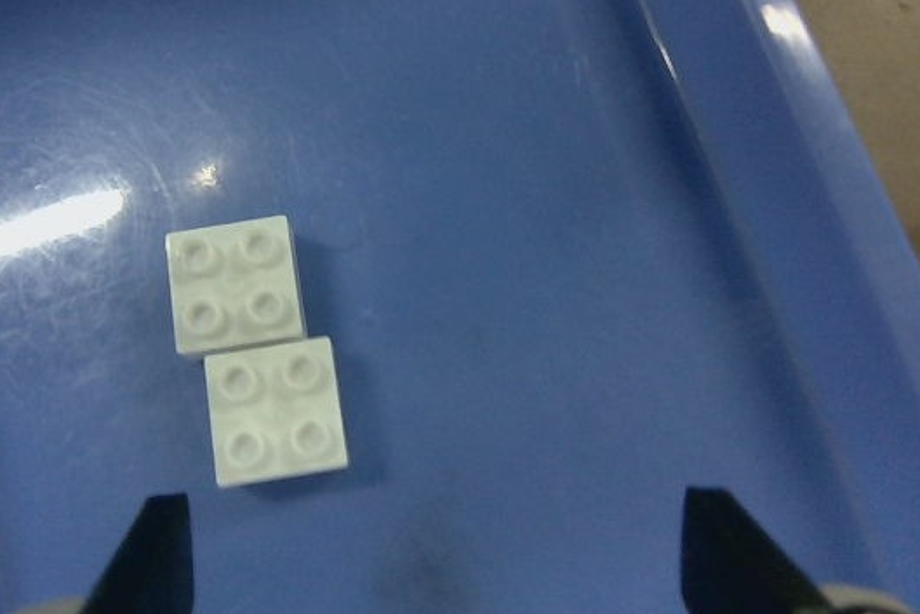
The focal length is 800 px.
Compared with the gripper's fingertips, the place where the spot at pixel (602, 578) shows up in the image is lower.
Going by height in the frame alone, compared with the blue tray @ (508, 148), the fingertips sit lower.
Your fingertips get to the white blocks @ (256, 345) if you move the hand 4.1 cm to the left, 2.3 cm up and 4.4 cm forward.
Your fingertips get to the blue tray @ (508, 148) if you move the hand 2.7 cm to the right, 7.2 cm up and 8.0 cm forward.
